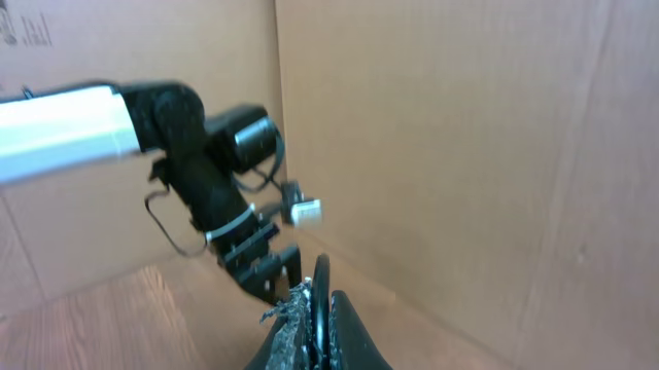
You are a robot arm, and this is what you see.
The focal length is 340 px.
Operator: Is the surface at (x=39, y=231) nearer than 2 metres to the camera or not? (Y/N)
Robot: Y.
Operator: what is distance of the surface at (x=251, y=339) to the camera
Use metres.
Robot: 0.60 metres.
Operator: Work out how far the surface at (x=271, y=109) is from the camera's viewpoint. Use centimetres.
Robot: 102 centimetres.
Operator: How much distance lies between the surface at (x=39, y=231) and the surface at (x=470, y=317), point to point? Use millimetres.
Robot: 884 millimetres.
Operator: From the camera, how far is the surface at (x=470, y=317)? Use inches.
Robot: 23 inches.
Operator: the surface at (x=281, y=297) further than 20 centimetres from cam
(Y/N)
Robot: Y.
